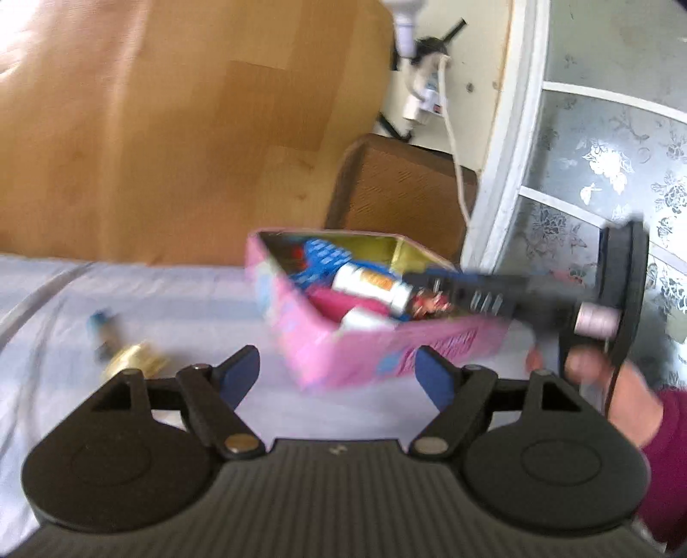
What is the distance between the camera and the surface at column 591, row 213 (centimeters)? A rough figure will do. ~50 cm
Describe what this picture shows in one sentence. An open pink box full of small items sits on a light cloth-covered surface, with black gripper jaws in the foreground and a hand holding a black device on the right.
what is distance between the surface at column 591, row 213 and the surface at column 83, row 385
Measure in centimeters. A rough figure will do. ~82 cm
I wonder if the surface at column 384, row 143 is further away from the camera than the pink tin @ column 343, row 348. Yes
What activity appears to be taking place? Moving small items into or out of a container
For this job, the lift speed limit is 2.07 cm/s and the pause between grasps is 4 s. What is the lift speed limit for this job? The lift speed limit is 2.07 cm/s.
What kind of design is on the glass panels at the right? Floral pattern
